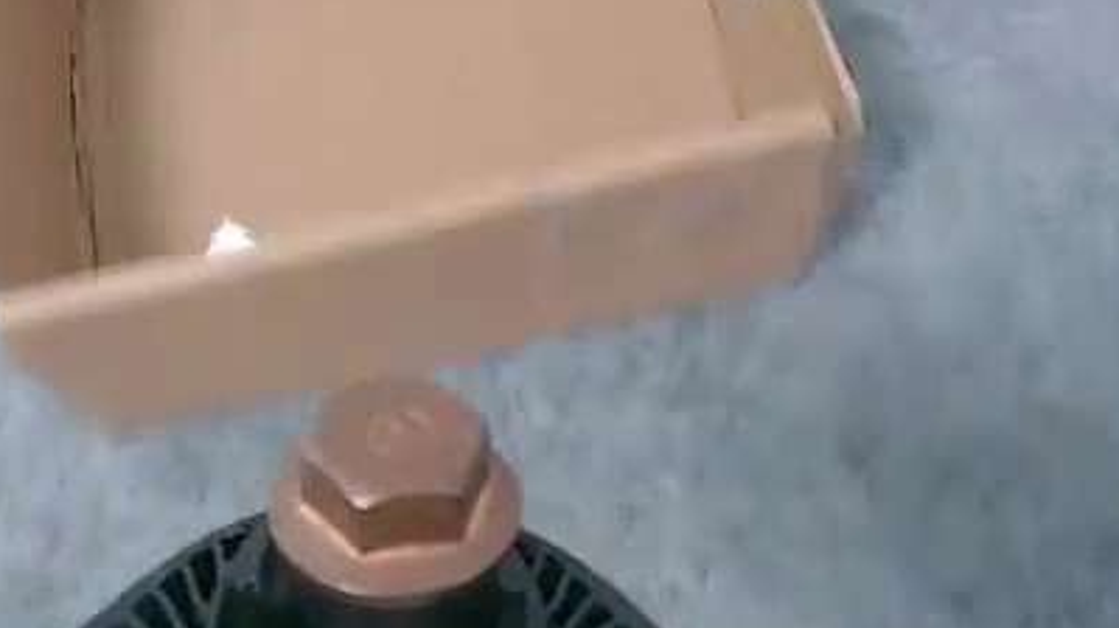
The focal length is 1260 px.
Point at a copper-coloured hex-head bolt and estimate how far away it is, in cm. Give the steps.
Position in the image: (394, 500)
Edges: (329, 587), (468, 407)
Span in the image = sqrt((468 - 329)^2 + (587 - 407)^2) = 227 px
Physical span ≈ 2.0 cm
Distance = focal length * physical span / span in the image = 1260 * 2.0 / 227 = 11.1 cm
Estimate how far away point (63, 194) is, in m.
0.345
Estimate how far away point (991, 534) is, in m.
0.288
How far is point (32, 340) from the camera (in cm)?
27.5
